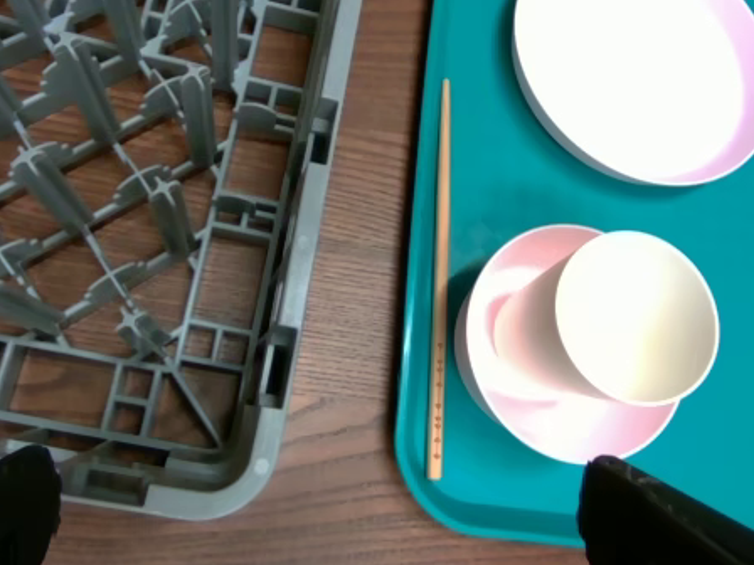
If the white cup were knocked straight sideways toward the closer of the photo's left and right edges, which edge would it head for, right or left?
Right
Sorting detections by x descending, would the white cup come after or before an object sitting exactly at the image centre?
Before
